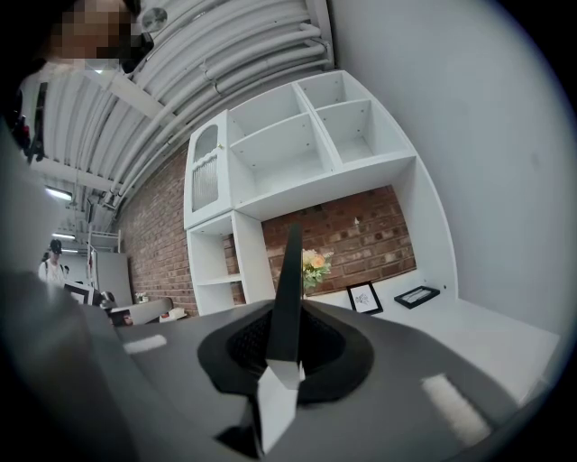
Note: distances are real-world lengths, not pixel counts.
The straight-line distance between the point at (251, 206) and the point at (346, 143) is 0.596 m.
In camera coordinates, the point at (346, 143) has a depth of 0.623 m.
The depth of the point at (251, 206) is 0.490 m.
The vector from the point at (232, 138) to the point at (290, 140) has a length of 0.294 m.
As the crow flies, the point at (227, 124) to the point at (217, 201) is 0.448 m.
